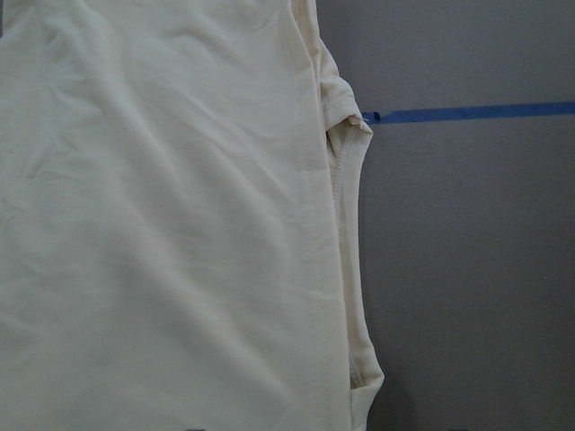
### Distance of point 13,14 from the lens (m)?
0.373 m.

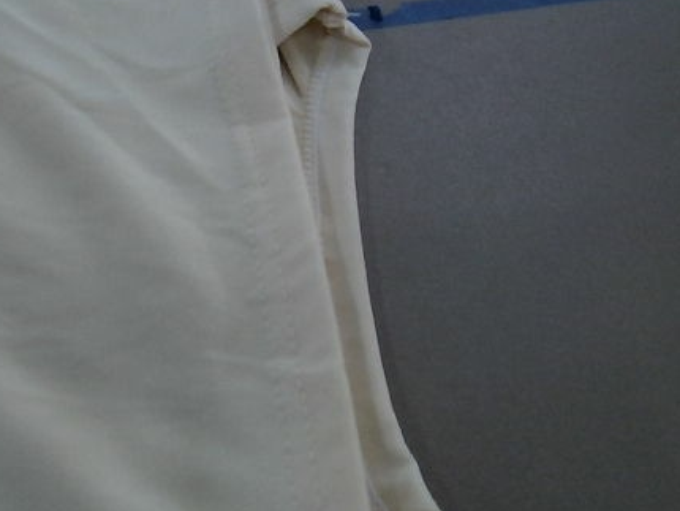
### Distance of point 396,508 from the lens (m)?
0.178 m.

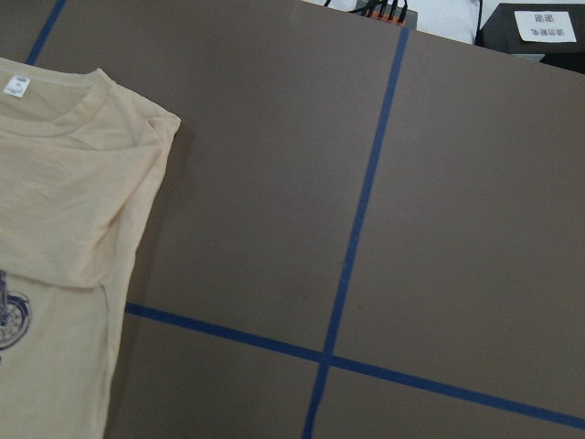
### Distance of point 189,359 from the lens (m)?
0.402 m.

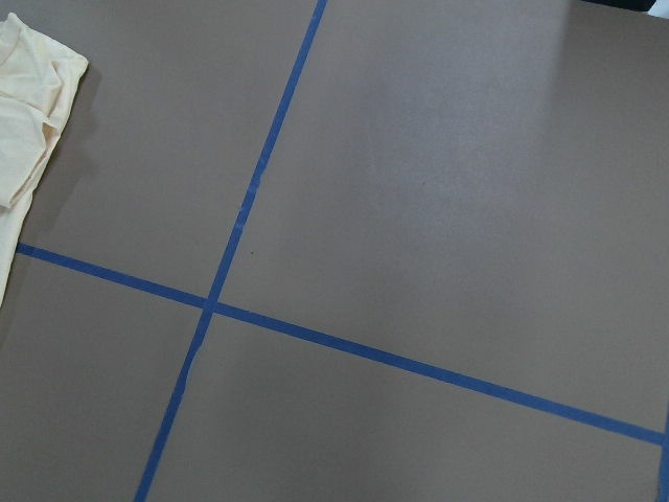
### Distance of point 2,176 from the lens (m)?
0.470 m.

